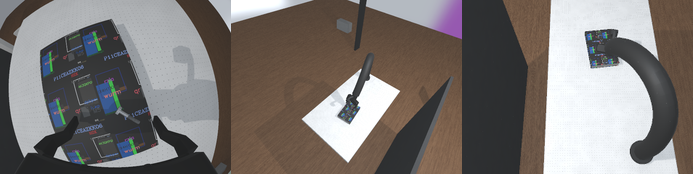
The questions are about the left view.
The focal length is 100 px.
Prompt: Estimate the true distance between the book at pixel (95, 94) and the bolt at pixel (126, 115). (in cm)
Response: 4.2 centimeters

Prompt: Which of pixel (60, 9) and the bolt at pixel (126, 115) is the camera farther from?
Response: pixel (60, 9)

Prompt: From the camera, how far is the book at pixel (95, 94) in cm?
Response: 10.7 centimeters

